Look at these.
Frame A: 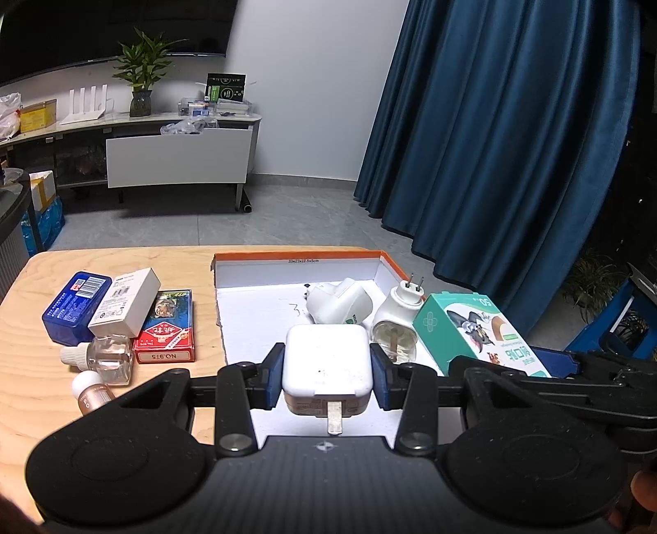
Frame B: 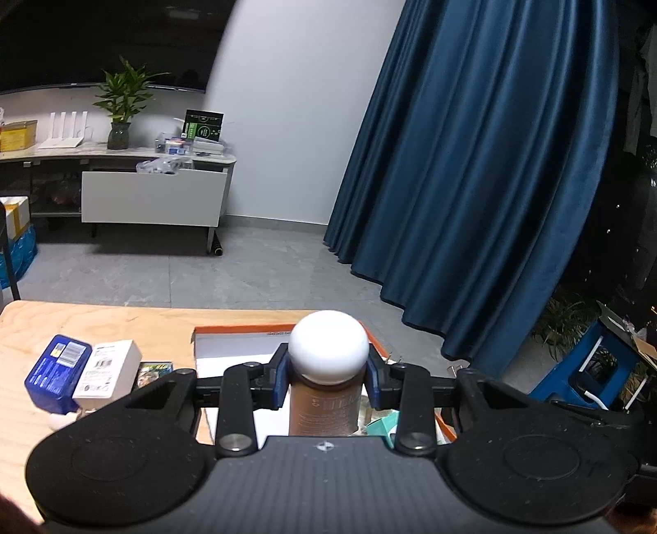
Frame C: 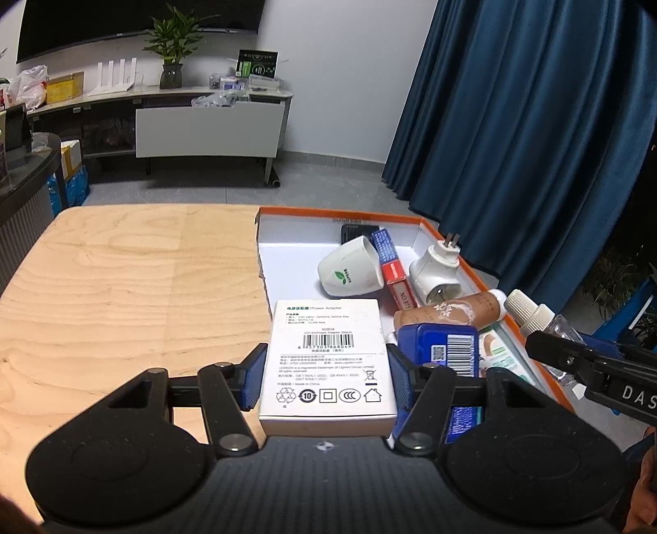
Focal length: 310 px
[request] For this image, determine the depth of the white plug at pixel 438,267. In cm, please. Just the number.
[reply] 32.2
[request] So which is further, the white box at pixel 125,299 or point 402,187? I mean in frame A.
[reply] point 402,187
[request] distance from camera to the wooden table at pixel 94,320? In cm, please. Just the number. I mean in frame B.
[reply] 32.8
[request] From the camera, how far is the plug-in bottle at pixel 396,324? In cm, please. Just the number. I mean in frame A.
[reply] 31.8
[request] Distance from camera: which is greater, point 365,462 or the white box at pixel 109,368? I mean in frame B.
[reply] white box at pixel 109,368
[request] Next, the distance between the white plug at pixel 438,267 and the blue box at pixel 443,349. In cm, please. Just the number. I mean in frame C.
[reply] 14.0
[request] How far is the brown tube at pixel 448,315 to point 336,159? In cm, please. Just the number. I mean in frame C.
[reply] 173.2
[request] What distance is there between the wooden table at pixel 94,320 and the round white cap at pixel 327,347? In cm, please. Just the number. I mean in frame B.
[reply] 38.4
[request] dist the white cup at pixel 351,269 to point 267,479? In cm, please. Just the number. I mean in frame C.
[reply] 25.0
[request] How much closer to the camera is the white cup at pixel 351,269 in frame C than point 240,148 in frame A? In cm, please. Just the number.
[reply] 84.2
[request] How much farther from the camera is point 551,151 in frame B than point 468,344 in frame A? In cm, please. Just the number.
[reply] 60.8
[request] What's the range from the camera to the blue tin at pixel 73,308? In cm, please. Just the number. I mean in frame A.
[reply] 23.3
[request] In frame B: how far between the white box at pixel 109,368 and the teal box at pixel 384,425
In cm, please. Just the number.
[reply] 27.4
